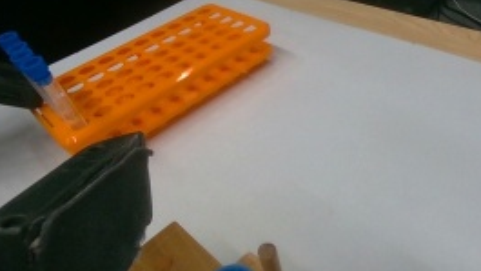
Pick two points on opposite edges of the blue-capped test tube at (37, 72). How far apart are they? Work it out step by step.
True size ≈ 10.3 cm
Endpoints: (4, 33), (82, 126)
Size in pixels = √((82 - 4)² + (126 - 33)²) = 121 px
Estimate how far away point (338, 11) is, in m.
0.593
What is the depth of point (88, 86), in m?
0.395
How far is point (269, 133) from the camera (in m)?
0.377
